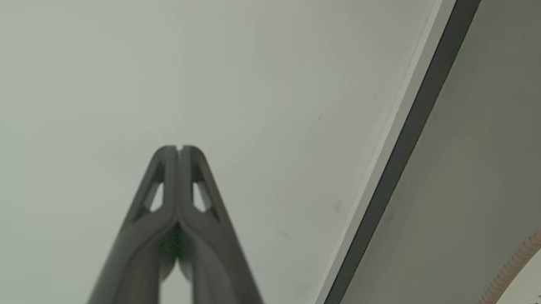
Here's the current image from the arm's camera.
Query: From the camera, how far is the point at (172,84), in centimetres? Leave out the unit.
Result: 62.9
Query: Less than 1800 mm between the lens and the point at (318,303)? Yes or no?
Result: Yes.
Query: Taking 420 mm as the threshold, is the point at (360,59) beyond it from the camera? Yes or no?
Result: Yes.
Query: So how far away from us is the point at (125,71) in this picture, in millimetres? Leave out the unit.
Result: 597
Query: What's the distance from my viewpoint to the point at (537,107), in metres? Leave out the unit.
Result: 0.600
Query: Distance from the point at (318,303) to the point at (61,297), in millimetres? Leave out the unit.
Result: 591
